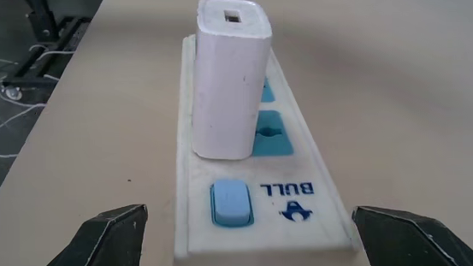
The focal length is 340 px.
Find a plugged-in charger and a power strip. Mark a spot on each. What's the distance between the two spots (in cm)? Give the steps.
Plugged-in charger: pixel (230, 80), depth ≈ 10.7 cm
Power strip: pixel (245, 226), depth ≈ 10.5 cm
Difference across the image ≈ 4.6 cm
Depth difference = 10.7 − 10.5 = 0.2 cm
Distance = √(difference across the image² + depth difference²) = √(4.6² + 0.2²) = 4.6 cm
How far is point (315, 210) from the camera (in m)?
0.111
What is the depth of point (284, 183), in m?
0.121
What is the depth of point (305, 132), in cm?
14.5
